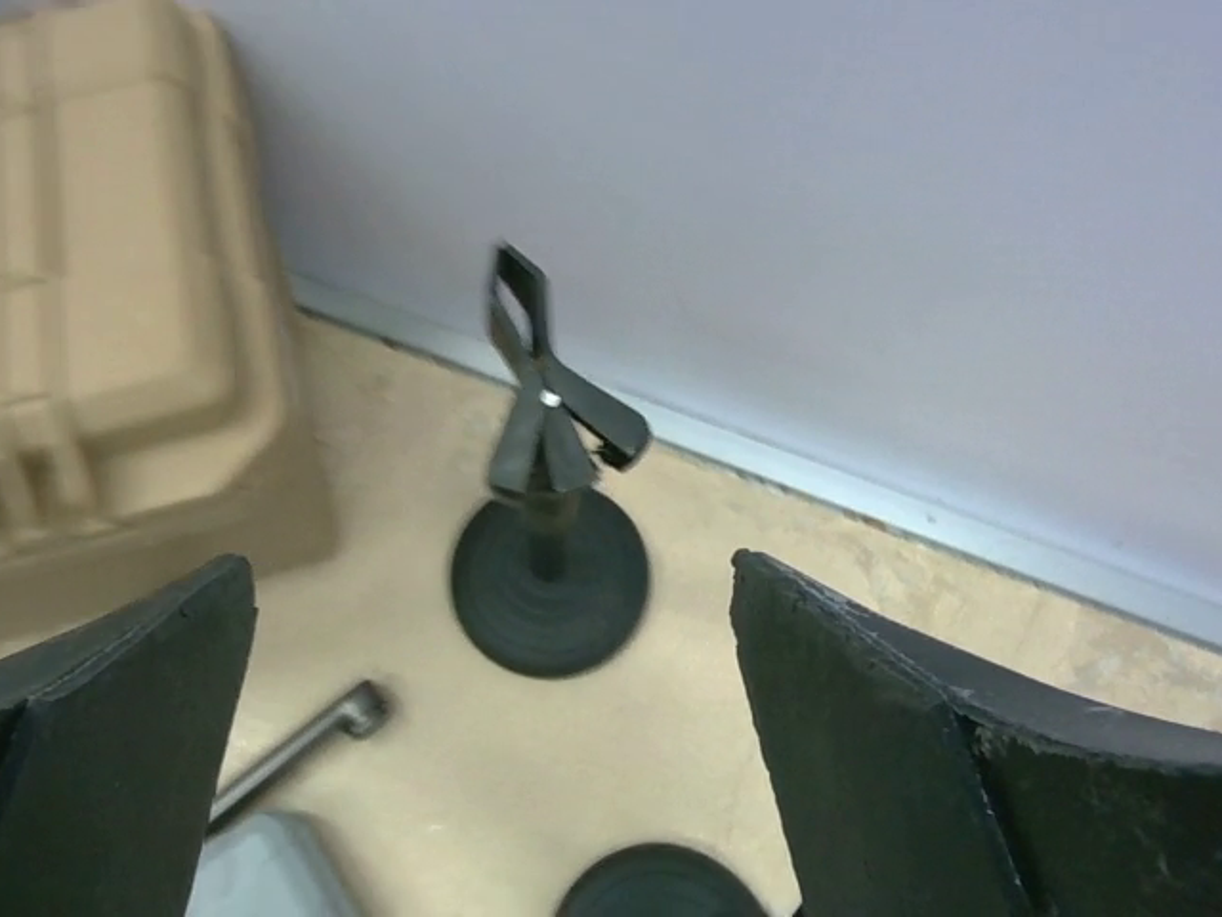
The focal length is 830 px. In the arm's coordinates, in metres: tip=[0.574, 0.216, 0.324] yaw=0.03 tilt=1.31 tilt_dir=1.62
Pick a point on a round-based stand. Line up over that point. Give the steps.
Round-based stand: at (548, 625)
Where the gripper would land: (522, 810)
Offset right in the image ≈ 0.016 m
Offset up in the image ≈ 0.087 m
Image right, in the arm's axes = (cos(yaw), sin(yaw)) = (cos(0.03), sin(0.03)) = (1.000, 0.030)
Image up, in the arm's axes = (-sin(yaw), cos(yaw)) = (-0.030, 1.000)
Move = offset right × image right + offset up × image up = 0.016 × (1.000, 0.030) + 0.087 × (-0.030, 1.000) = (0.013, 0.087) m
New position = tip + move = (0.574, 0.216) + (0.013, 0.087) = (0.587, 0.303) m
Length of the move = √(0.013² + 0.087²) = 0.088 m
Lined up before the move (within 0.02 m)? 0.088 ≥ 0.02, so no
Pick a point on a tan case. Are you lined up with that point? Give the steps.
Tan case: at (42, 440)
Where the gripper would land: (522, 810)
Offset right in the image ≈ -0.149 m
Offset up in the image ≈ 0.089 m
Image right, in the arm's axes = (cos(yaw), sin(yaw)) = (cos(0.03), sin(0.03)) = (1.000, 0.030)
Image up, in the arm's axes = (-sin(yaw), cos(yaw)) = (-0.030, 1.000)
Move = offset right × image right + offset up × image up = -0.149 × (1.000, 0.030) + 0.089 × (-0.030, 1.000) = (-0.152, 0.085) m
New position = tip + move = (0.574, 0.216) + (-0.152, 0.085) = (0.422, 0.301) m
Length of the move = √((-0.152)² + 0.085²) = 0.174 m
Lined up (within 0.02 m)? 0.174 ≥ 0.02, so no
